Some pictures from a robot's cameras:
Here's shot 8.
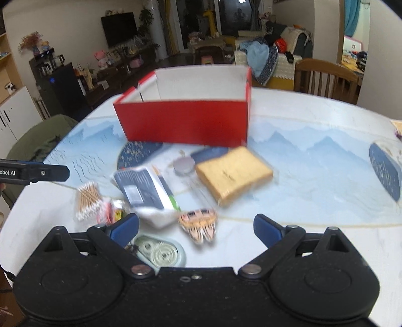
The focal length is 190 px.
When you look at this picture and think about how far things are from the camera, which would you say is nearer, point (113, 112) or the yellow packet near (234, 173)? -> The yellow packet near (234, 173).
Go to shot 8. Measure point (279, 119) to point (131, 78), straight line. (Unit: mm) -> roughly 3530 mm
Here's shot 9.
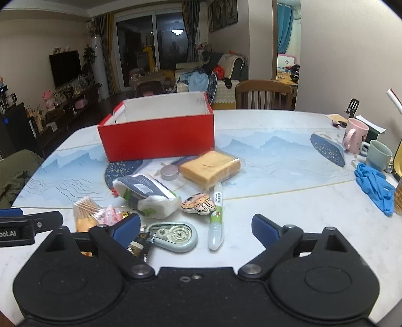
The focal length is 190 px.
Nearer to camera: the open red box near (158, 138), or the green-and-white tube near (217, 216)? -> The nearer one is the green-and-white tube.
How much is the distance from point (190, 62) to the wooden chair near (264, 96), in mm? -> Looks like 3601 mm.
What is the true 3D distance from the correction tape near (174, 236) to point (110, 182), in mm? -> I'd say 223 mm.
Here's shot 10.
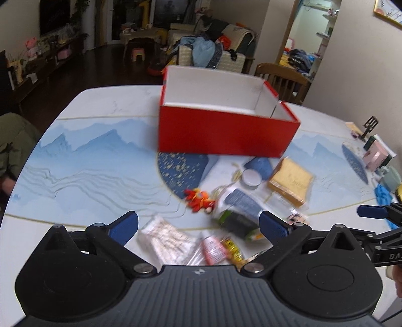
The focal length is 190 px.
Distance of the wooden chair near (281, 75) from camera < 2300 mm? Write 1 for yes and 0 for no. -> 1
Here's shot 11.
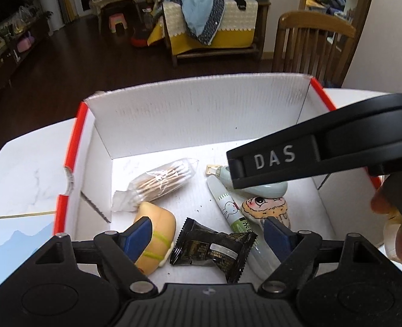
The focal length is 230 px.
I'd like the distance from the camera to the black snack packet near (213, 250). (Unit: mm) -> It's 201 mm away.
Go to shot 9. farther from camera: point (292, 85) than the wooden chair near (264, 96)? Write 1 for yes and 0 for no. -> 1
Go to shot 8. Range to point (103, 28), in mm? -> About 2310 mm.
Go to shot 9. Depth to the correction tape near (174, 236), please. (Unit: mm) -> About 268 mm from the camera.
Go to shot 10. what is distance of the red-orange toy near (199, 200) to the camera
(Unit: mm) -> It's roughly 291 mm from the lens.
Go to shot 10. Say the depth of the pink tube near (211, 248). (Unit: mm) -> 231 mm or so.
